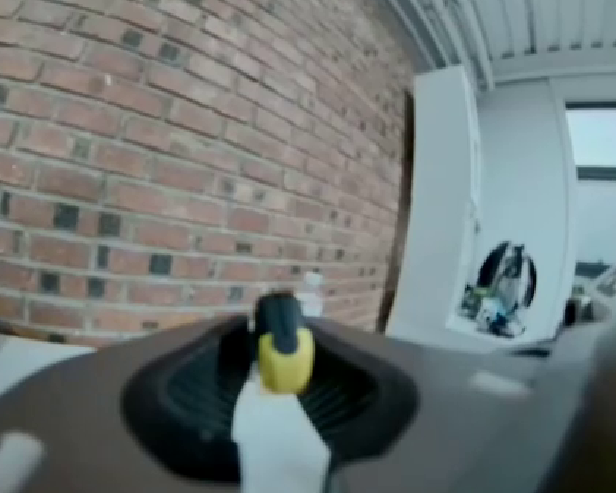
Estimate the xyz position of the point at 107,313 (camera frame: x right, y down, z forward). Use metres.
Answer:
(-0.343, 0.137, 0.293)

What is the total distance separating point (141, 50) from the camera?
22.3 cm

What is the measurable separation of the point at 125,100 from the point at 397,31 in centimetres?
145.9

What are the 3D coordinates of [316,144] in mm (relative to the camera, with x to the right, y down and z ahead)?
(31, -279, 570)

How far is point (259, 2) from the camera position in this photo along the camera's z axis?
1.143ft

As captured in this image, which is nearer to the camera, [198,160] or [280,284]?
[198,160]

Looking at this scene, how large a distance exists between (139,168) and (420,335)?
108.1 centimetres

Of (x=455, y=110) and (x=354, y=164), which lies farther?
(x=455, y=110)

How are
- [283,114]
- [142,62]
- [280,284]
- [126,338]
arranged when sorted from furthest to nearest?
1. [280,284]
2. [283,114]
3. [126,338]
4. [142,62]

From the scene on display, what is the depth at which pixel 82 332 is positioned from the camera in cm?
26.4

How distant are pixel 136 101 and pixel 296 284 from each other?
56.1 centimetres

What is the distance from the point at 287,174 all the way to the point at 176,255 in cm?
31.6

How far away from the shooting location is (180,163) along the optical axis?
335 mm

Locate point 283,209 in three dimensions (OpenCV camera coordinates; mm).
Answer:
(-59, -88, 528)

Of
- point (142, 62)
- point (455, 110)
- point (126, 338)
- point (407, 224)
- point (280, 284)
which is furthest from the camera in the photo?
point (407, 224)

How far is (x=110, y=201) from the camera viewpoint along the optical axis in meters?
0.265

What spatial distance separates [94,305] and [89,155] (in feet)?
0.850

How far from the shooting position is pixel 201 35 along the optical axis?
0.287m

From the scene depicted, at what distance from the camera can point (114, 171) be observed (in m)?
0.259

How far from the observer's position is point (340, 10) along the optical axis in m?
0.556

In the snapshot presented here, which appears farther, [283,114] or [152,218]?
[283,114]

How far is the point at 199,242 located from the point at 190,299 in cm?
12.0

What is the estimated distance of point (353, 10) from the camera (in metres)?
0.609
